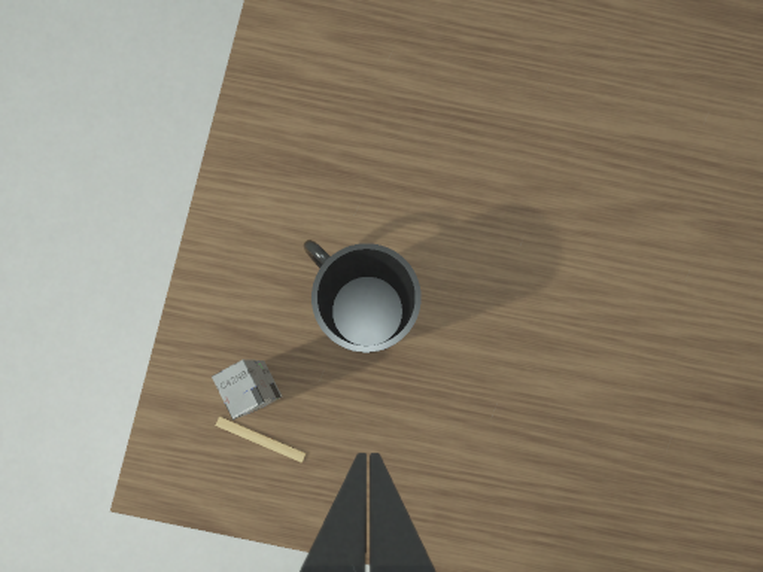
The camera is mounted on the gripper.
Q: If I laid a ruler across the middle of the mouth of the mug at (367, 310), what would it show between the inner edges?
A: around 7.7 cm
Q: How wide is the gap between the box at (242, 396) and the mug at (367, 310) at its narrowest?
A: around 6.8 cm
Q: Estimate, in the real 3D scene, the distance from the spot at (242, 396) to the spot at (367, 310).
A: around 15.1 cm
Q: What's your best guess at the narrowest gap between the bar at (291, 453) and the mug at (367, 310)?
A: around 10.8 cm
